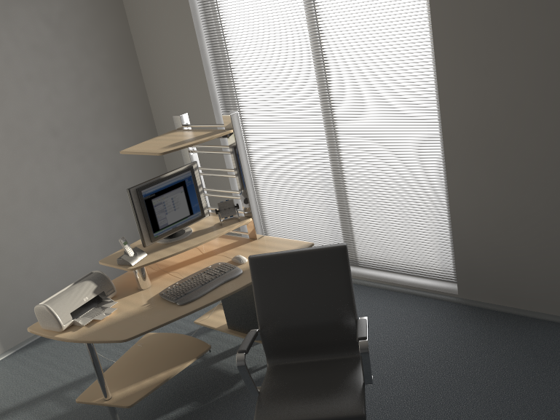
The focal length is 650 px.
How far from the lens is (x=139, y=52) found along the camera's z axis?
18.3 ft

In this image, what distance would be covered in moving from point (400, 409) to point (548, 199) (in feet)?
4.85

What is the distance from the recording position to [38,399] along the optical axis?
13.9 ft

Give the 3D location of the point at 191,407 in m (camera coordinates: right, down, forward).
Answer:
(-0.53, 1.19, 3.85)

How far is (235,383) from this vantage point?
399 cm

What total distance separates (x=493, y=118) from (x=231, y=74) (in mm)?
2253

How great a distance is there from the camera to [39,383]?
14.6 ft

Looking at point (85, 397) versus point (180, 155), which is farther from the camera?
point (180, 155)

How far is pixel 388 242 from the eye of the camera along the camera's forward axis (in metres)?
4.71

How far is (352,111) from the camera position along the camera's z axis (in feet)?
14.7

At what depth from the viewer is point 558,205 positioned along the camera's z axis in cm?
374

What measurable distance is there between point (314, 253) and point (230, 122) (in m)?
1.22

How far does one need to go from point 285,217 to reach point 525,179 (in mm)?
2060

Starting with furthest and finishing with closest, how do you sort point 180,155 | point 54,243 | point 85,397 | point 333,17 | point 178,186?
point 180,155, point 54,243, point 333,17, point 178,186, point 85,397

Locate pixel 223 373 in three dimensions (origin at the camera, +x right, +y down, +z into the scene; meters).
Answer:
(-0.37, 1.05, 4.13)

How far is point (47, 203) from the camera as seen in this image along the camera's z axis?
16.7ft

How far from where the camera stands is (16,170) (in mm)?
4870

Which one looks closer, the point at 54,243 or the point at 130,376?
the point at 130,376

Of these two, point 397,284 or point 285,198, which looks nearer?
point 397,284

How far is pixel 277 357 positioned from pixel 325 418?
0.56m

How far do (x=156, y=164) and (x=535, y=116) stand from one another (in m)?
3.39

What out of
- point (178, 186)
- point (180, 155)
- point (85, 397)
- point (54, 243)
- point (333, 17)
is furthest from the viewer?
point (180, 155)

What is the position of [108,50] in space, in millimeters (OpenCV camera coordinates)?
(-1434, -1329, 5399)
